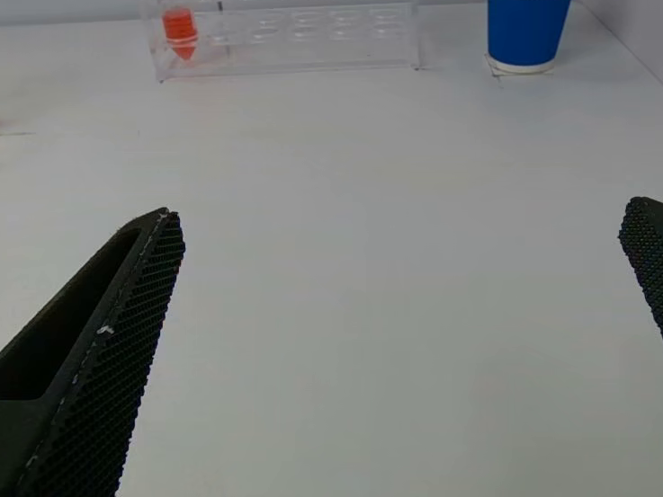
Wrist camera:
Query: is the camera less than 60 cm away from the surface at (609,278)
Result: yes
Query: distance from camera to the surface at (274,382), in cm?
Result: Maybe 26.7 cm.
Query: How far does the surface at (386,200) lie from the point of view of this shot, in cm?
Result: Maybe 36.9 cm.
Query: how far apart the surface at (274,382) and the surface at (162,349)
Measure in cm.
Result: They're about 6.1 cm apart.
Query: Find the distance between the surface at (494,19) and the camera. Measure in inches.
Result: Estimated at 18.9 in.
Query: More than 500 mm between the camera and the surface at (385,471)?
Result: no
